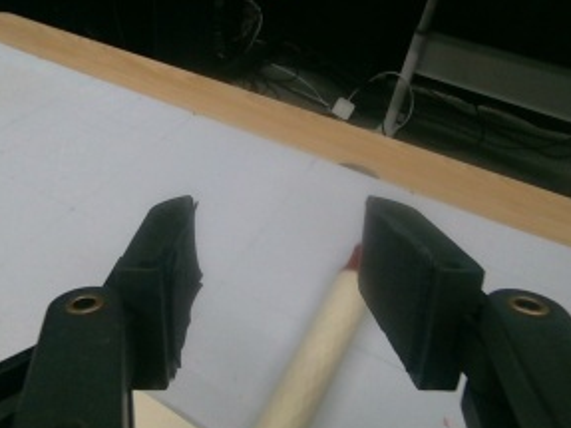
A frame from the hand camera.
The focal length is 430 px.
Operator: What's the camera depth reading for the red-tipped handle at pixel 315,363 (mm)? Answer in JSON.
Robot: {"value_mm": 209}
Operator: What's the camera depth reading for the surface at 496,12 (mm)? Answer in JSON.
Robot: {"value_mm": 1352}
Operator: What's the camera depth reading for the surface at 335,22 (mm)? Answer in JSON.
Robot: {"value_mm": 1740}
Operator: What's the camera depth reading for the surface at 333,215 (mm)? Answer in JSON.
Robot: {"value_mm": 314}
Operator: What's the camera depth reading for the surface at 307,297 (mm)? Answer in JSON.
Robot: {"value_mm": 259}
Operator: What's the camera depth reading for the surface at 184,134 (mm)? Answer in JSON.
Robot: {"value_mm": 364}
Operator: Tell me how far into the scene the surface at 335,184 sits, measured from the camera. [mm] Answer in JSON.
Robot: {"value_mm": 341}
